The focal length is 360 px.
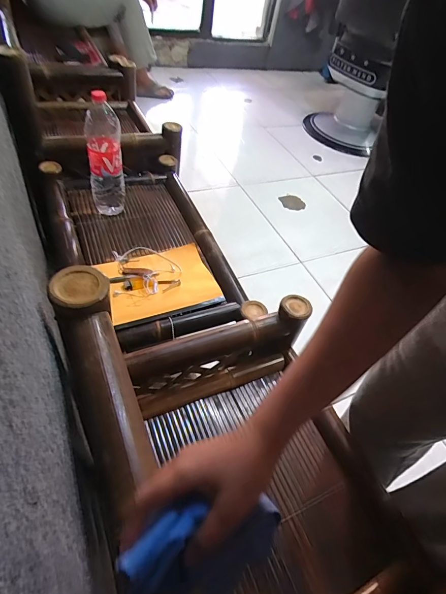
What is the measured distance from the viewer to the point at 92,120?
856 mm

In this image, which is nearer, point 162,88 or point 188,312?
point 188,312

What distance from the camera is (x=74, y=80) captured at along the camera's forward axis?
4.248 feet

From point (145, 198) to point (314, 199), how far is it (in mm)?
1075

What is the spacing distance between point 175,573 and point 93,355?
23.8 centimetres

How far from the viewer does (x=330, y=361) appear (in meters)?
0.32

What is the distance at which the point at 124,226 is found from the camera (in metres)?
1.00

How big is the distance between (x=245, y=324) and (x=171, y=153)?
715 mm

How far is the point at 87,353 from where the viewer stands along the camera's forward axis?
423mm

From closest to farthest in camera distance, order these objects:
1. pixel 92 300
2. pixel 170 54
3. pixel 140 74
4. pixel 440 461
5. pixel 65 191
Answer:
pixel 92 300 < pixel 440 461 < pixel 65 191 < pixel 140 74 < pixel 170 54

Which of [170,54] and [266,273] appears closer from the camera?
[266,273]

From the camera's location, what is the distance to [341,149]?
2334 mm

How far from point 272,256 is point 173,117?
1.34 m

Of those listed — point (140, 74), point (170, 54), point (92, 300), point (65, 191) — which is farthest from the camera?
point (170, 54)

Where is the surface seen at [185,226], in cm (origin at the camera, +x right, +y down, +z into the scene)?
(-11.4, -21.4, 107.5)

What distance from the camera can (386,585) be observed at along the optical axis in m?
0.59

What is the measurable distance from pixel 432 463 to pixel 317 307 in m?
0.80

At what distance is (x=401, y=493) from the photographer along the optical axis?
75.3cm

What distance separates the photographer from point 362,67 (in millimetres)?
1954

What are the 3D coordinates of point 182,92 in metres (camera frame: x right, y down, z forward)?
(-0.266, -1.330, 2.315)

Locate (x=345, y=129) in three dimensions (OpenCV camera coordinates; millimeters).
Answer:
(826, -1132, 2405)

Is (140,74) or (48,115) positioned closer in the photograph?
(48,115)

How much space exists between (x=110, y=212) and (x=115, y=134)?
0.21 metres
